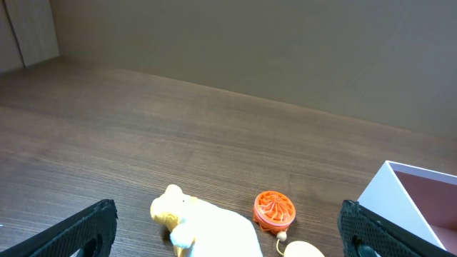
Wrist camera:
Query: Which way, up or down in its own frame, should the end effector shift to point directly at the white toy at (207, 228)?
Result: It's down in the gripper's frame.
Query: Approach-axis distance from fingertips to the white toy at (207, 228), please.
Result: Approx. 7.1 cm.
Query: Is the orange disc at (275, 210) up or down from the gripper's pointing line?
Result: Go down.
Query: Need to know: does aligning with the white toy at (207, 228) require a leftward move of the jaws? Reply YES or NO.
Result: YES
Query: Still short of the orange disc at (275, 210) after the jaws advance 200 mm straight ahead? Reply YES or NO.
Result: NO
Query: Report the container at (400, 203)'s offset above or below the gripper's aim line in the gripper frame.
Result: Move the gripper 11.2 cm down.
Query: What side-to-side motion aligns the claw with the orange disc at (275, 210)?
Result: Estimate: 5.7 cm right.
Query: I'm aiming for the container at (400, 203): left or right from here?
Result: Right, that's it.
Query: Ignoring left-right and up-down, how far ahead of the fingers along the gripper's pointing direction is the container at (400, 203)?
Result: 12.0 cm more.
